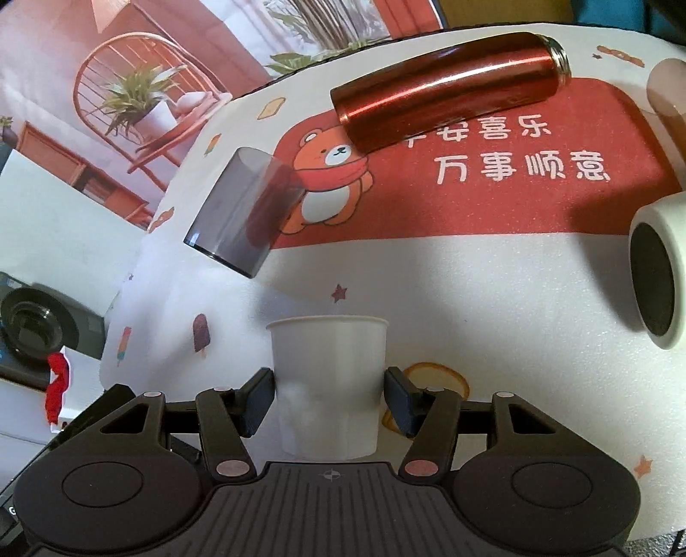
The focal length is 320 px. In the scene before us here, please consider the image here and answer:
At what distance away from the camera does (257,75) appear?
582mm

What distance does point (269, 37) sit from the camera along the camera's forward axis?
1.597 feet

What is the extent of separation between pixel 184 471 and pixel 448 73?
265mm

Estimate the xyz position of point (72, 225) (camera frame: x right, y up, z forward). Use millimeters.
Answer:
(-1214, 348, 1135)

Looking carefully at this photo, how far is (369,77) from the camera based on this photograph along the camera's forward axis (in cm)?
20.5

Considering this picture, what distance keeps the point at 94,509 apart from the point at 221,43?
2.504ft

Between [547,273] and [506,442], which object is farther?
[547,273]

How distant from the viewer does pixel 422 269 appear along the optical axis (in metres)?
0.19

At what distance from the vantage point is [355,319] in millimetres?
119

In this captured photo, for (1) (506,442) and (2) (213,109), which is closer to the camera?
(1) (506,442)

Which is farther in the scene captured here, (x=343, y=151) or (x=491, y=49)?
(x=343, y=151)

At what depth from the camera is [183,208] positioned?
0.39 metres

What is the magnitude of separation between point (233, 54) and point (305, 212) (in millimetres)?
558

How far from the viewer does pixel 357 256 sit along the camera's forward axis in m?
0.22

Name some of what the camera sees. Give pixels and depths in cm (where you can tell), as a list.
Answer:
- white mug (658, 270)
- red bear mat (472, 202): 19.3 cm
- red metal flask (446, 90): 18.8 cm
- white paper cup (328, 377): 11.7 cm

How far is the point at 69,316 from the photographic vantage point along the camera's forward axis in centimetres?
131.3

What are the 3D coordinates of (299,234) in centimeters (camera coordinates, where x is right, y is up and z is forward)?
(-2.3, 5.2, 25.8)

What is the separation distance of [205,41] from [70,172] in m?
0.71
